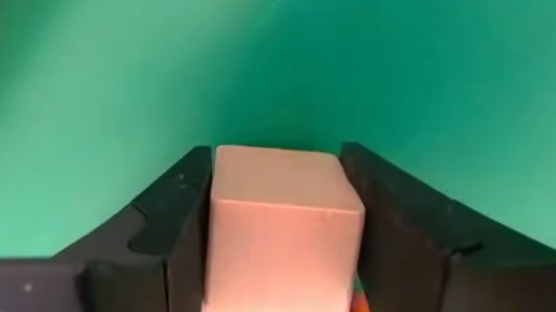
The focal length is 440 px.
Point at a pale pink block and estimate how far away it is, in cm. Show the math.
Pixel: (277, 238)
Edges: (208, 237), (359, 253)
Span in the image = √((359 - 208)² + (253 - 237)²) = 152 px
Physical span ≈ 2.8 cm
Depth = focal length · physical span / span in the image = 440 · 2.8 / 152 = 8.1 cm
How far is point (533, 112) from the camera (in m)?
0.114
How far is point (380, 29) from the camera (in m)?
0.113
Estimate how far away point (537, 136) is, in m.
0.115
